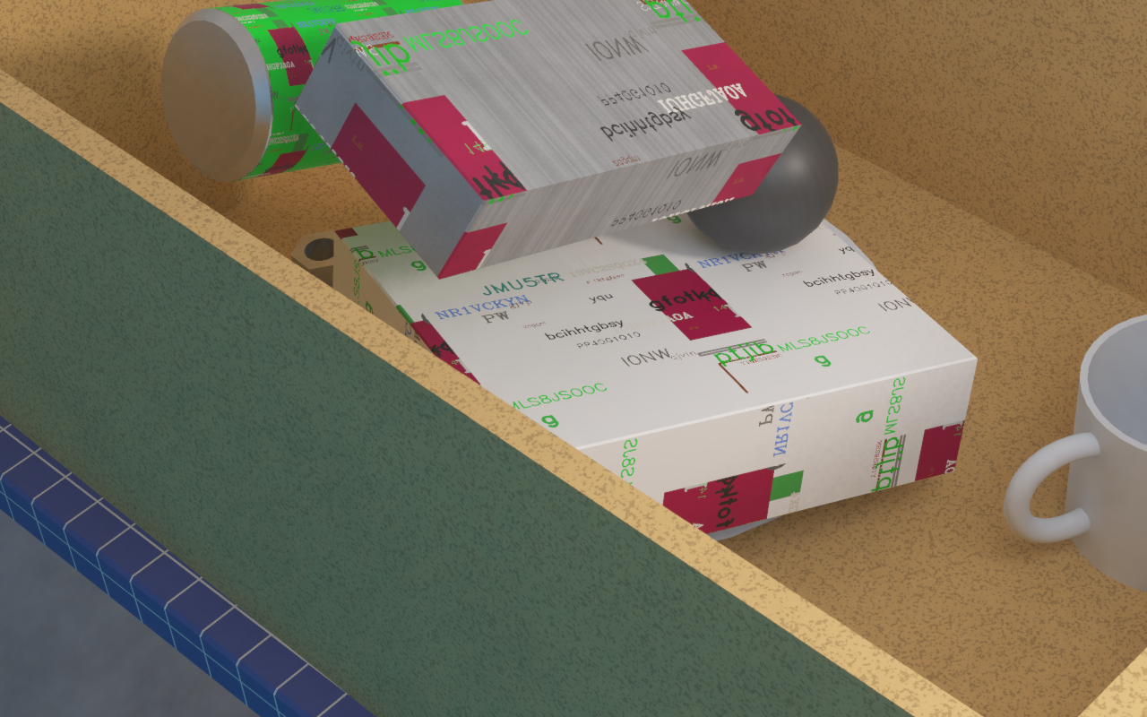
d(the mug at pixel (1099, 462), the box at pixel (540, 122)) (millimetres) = 261
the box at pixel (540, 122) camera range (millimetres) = 808
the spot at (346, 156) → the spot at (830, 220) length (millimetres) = 355
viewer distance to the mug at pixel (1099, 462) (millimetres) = 890
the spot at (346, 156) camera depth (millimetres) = 801
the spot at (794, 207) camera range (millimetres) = 922
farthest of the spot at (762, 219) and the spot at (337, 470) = spot at (762, 219)
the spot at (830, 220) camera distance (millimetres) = 1094
